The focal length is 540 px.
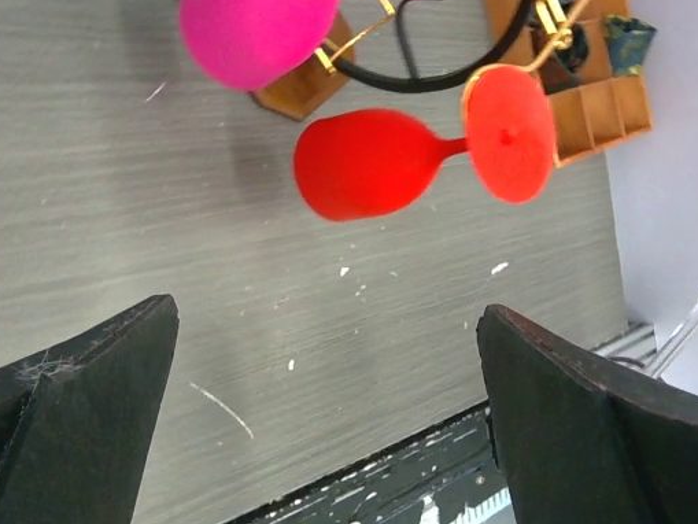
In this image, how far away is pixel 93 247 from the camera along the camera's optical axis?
41.0cm

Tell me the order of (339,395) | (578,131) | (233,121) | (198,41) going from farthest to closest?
(578,131) → (339,395) → (233,121) → (198,41)

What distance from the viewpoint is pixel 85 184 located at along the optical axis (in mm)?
407

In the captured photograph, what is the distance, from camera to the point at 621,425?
0.255ft

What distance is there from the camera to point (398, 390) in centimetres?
58.1

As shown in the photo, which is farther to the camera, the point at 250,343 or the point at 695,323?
the point at 695,323

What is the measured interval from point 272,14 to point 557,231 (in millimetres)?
569

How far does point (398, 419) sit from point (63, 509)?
51.8 centimetres

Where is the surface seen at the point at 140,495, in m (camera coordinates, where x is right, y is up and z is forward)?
(-0.166, -0.186, 0.428)

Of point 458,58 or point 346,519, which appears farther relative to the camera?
point 458,58

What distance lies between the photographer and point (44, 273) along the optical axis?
1.280ft

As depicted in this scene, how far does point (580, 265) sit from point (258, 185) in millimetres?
512

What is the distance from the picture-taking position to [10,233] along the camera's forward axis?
0.378 m

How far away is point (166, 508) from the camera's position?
17.28 inches

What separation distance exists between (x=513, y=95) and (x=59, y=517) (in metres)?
0.283

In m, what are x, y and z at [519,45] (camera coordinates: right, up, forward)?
(0.209, 0.265, 0.653)

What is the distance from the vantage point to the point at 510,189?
29.7cm

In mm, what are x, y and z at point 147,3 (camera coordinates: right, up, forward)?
(-168, 216, 434)

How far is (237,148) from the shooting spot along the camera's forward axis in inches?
18.87

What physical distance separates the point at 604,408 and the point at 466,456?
1.963ft

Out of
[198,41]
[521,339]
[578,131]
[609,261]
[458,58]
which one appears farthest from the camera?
[609,261]

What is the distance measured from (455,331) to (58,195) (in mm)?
436

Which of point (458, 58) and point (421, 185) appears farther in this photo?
point (458, 58)
